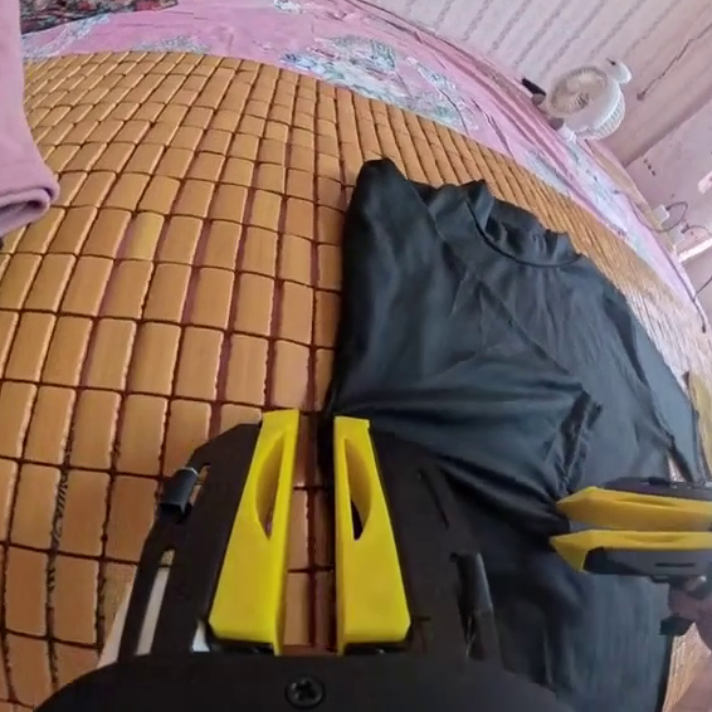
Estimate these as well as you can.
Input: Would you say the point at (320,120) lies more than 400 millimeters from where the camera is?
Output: no
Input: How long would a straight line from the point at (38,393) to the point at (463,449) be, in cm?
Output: Best guess: 23.2 centimeters.
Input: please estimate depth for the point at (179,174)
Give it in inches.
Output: Roughly 8.4 inches from the viewpoint.
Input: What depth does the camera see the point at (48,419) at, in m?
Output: The camera is 0.120 meters from the point at (48,419).
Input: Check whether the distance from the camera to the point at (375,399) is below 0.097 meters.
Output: no
